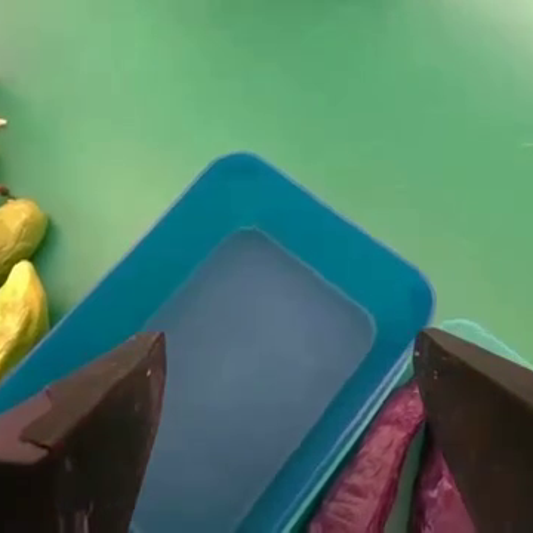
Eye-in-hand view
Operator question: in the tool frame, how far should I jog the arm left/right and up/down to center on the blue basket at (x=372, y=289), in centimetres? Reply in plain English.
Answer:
The in-plane displacement from the gripper axis to the blue basket at (x=372, y=289) amounts to 5.5 centimetres to the right and 4.8 centimetres down.
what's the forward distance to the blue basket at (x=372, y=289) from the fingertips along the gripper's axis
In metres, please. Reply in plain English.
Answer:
Only counting the approach direction, the blue basket at (x=372, y=289) is forward of the fingertip plane by 0.144 metres.
